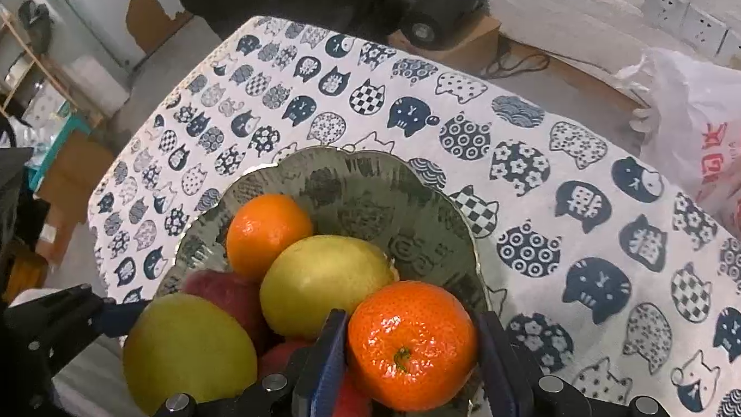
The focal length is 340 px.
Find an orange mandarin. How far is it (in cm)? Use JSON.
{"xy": [411, 346], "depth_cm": 9.6}
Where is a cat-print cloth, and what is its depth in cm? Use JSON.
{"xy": [590, 222], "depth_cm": 19.0}
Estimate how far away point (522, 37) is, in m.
0.715
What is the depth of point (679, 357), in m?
0.150
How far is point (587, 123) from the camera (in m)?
0.656
